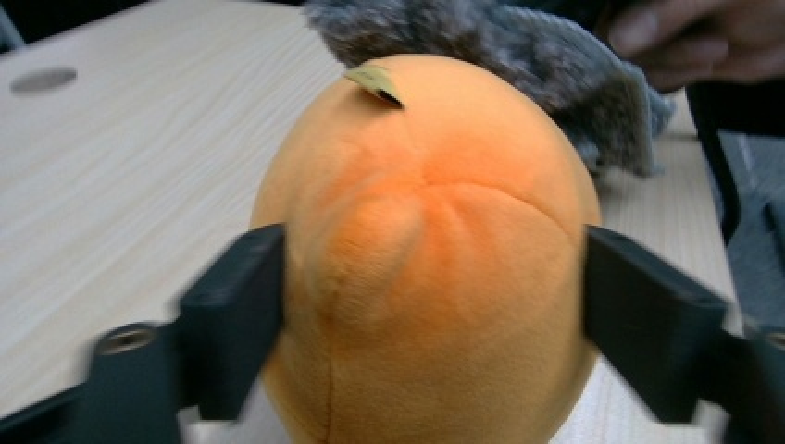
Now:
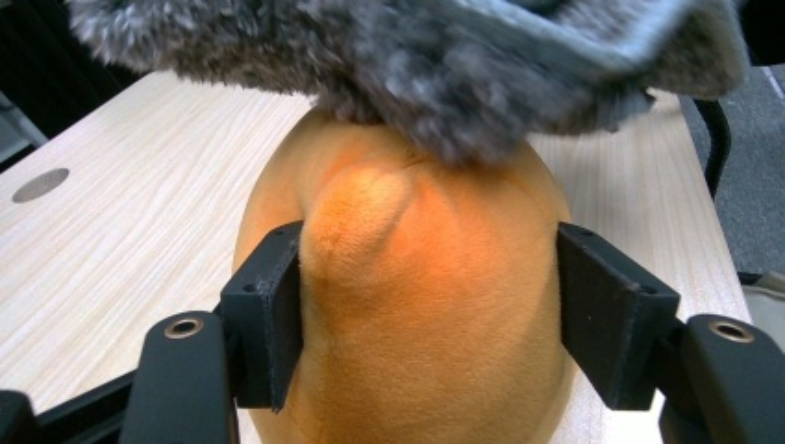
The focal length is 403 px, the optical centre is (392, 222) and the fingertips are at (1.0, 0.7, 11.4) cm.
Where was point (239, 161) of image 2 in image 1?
[269, 103]
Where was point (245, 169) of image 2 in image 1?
[275, 111]
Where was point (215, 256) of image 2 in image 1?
[238, 189]
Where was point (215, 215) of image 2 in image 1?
[241, 149]
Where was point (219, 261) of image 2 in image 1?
[242, 195]
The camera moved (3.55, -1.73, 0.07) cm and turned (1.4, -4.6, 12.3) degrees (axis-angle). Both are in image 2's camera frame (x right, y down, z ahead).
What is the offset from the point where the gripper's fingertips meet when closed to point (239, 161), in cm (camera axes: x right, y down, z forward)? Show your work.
In image 1: (269, 103)
Lens distortion: small
Without the rotation = (269, 103) rotated by (-1.4, 4.6, -12.3) degrees = (283, 141)
Disparity in x = 283 - 239 = 44 px
Pixels from centre = 283 - 392 = -109 px
Depth = (focal length × move right - pixels from centre × move ahead) / disparity = (403 × 3.55 - (-109) × 0.07) / 44 = (1430.65 - (-7.63)) / 44 = 1438.28 / 44 = 32.7 cm
Right of the camera = (x - centre x) × depth / focal length = (239 - 392) × 32.7 / 403 = -12.4 cm
Down from the camera = (y - centre y) × depth / focal length = (161 - 222) × 32.7 / 403 = -4.9 cm
Offset = (right, down, depth) - fingertips = (-12.4, -4.9, 32.7) - (1.0, 0.7, 11.4) = (-13.4, -5.6, 21.3) cm
Is that point where the fingertips would close? no
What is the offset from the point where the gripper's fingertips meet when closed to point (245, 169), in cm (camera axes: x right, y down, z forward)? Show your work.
In image 1: (275, 111)
Lens distortion: small
Without the rotation = (275, 111) rotated by (-1.4, 4.6, -12.3) degrees = (290, 147)
Disparity in x = 290 - 245 = 45 px
Pixels from centre = 290 - 392 = -102 px
Depth = (focal length × move right - pixels from centre × move ahead) / disparity = (403 × 3.55 - (-102) × 0.07) / 45 = (1430.65 - (-7.14)) / 45 = 1437.79 / 45 = 32.0 cm
Right of the camera = (x - centre x) × depth / focal length = (245 - 392) × 32.0 / 403 = -11.7 cm
Down from the camera = (y - centre y) × depth / focal length = (169 - 222) × 32.0 / 403 = -4.2 cm
Offset = (right, down, depth) - fingertips = (-11.7, -4.2, 32.0) - (1.0, 0.7, 11.4) = (-12.7, -4.9, 20.6) cm
Is that point where the fingertips would close? no
